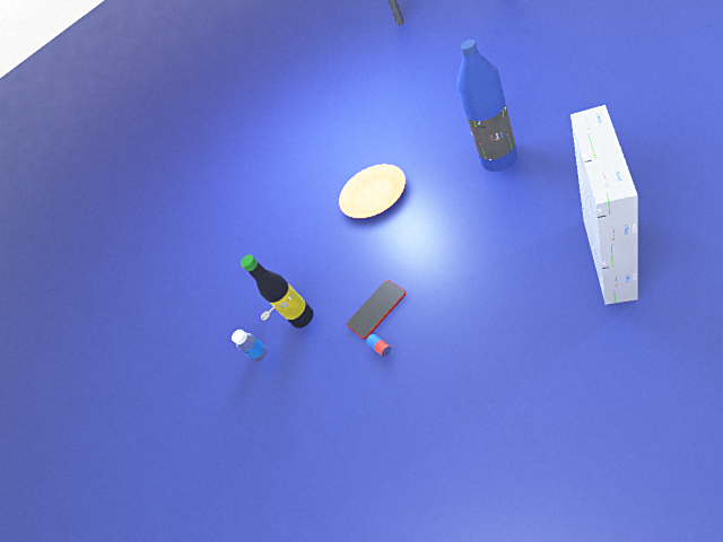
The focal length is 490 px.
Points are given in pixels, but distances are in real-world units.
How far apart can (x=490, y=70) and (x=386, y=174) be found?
40.6 centimetres

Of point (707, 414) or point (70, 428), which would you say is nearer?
point (707, 414)

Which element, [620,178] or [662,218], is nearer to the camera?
[620,178]

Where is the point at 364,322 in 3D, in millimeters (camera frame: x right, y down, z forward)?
(6, 112, 1070)

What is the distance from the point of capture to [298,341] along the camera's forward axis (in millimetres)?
1127

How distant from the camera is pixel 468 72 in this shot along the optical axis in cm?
99.9

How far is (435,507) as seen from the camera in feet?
2.63

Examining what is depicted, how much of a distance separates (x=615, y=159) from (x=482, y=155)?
0.46 m

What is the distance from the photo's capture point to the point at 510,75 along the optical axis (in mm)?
1369

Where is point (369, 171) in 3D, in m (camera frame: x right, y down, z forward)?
(0.023, -0.275, 1.349)

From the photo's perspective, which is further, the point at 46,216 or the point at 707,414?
the point at 46,216

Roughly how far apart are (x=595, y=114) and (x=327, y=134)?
37.47 inches

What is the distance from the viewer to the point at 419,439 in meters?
0.88

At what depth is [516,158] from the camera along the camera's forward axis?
1.17 metres

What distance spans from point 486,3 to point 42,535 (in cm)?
194.6

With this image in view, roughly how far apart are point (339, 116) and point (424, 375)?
3.240ft

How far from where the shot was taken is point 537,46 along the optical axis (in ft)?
4.57

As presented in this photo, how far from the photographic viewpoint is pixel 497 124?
3.527ft

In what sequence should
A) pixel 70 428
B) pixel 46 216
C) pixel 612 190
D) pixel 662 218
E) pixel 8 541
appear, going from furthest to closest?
pixel 46 216 → pixel 70 428 → pixel 8 541 → pixel 662 218 → pixel 612 190

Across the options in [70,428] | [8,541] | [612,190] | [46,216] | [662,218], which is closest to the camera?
[612,190]

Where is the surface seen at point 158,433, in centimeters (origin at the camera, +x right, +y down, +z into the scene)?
(-47.1, 37.7, 114.2)

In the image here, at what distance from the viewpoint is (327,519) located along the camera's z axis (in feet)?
2.83

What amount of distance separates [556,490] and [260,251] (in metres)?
0.94
